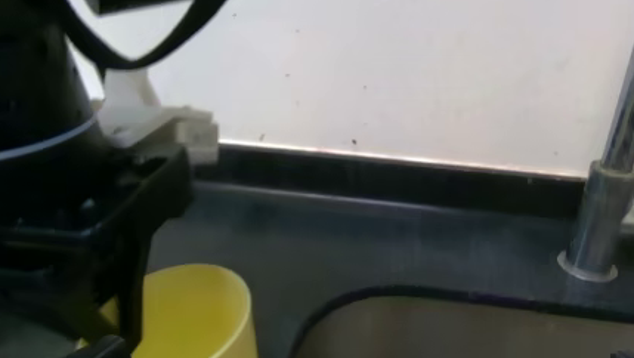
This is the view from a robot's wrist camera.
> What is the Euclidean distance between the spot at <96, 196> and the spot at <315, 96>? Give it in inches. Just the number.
13.8
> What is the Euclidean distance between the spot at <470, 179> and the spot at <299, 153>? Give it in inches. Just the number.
7.1
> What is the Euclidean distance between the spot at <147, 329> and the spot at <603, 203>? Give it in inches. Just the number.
12.7
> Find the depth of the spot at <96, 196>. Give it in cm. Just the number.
19.0
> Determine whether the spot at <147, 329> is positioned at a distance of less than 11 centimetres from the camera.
No
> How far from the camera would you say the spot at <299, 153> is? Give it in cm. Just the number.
52.1
